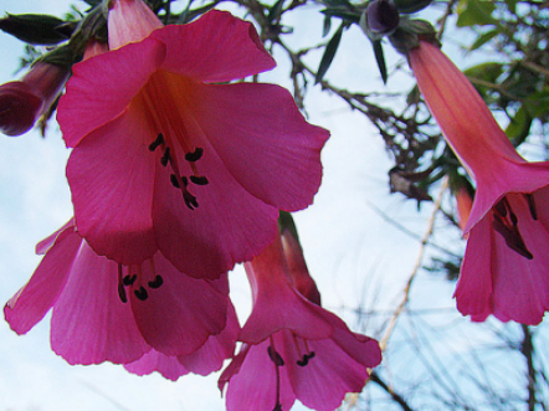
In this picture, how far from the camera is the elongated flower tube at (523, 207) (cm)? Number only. 14.2
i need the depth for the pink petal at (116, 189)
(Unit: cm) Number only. 10.7
